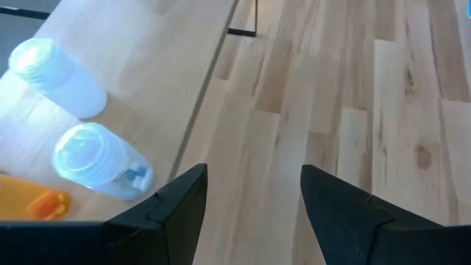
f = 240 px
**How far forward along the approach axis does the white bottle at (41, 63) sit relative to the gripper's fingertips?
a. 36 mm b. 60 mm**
b

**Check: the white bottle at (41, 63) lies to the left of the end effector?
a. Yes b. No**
a

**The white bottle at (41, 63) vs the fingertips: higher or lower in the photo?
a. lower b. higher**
b

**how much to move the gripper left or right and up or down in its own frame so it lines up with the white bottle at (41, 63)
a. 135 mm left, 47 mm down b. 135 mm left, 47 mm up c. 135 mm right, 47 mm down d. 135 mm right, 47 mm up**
b

